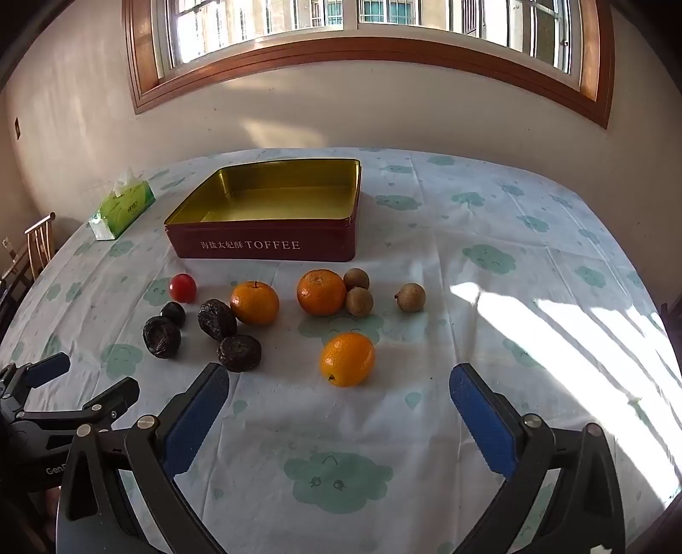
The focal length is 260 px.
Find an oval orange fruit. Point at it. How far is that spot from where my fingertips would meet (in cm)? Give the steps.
Where the fingertips would meet: at (341, 361), depth ≈ 12.9 cm
Oval orange fruit: at (348, 358), depth ≈ 16.7 cm
Ahead = object depth - fingertip depth = 16.7 - 12.9 = 3.8 cm
Right of the fingertips ≈ 0.5 cm
Down from the fingertips ≈ 0.8 cm
Distance = √(ahead² + right² + down²) = √(3.8² + 0.5² + 0.8²) = 3.9 cm
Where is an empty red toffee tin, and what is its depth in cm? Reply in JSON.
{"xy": [264, 244], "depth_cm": 26.4}
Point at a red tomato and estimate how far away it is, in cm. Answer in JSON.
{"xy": [183, 288], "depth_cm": 23.1}
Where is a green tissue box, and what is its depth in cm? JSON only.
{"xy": [122, 208], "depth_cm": 35.2}
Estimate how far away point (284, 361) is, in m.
0.198
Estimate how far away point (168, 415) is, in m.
0.064
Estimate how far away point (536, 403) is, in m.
0.155
